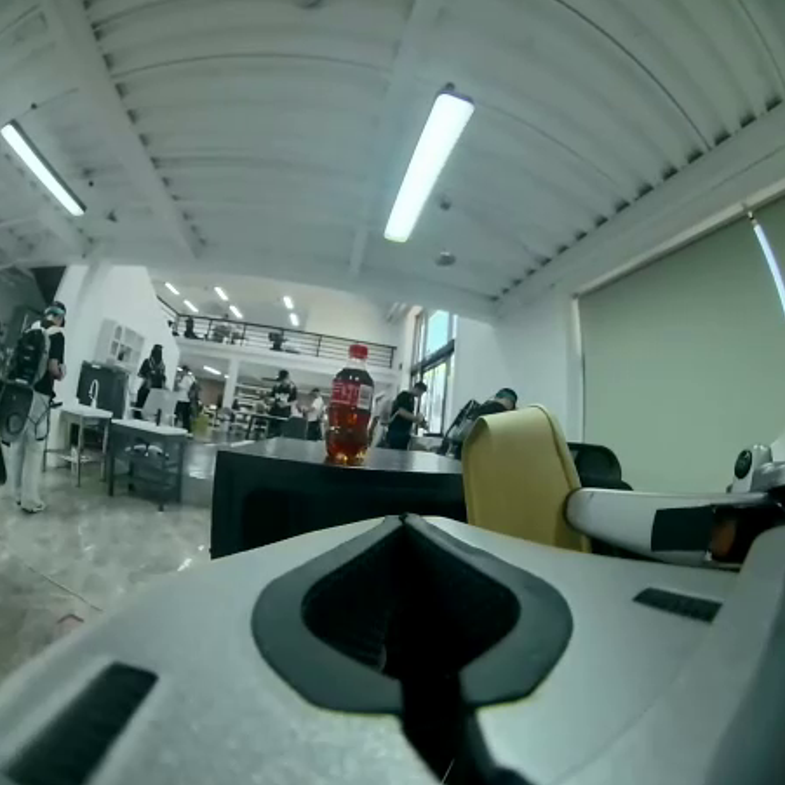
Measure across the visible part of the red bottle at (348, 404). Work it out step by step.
Physical span ≈ 6.0 cm
Edges: (328, 404), (373, 404)
Apparent span = 373 − 328 = 45 px
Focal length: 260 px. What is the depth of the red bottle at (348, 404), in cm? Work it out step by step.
Distance from the camera = focal length × physical span ÷ apparent span = 260 × 6.0 ÷ 45 = 34.7 cm
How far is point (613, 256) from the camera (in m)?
1.67
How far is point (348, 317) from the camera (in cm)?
461.3
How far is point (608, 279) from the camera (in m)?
1.84
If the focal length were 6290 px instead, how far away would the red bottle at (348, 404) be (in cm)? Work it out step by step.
Distance from the camera = focal length × physical span ÷ apparent span = 6290 × 6.0 ÷ 45 = 838.7 cm
